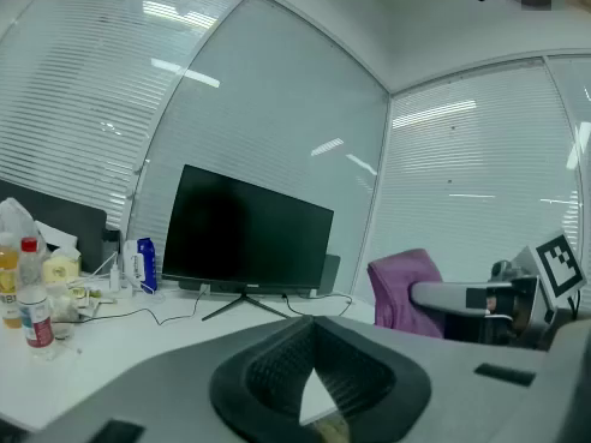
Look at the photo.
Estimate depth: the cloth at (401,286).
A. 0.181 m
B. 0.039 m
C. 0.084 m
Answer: A.
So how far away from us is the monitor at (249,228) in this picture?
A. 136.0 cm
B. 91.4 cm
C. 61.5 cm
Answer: C.
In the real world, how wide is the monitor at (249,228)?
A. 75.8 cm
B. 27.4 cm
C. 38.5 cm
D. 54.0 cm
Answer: C.
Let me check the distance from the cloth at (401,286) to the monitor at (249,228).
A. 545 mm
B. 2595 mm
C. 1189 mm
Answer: A.
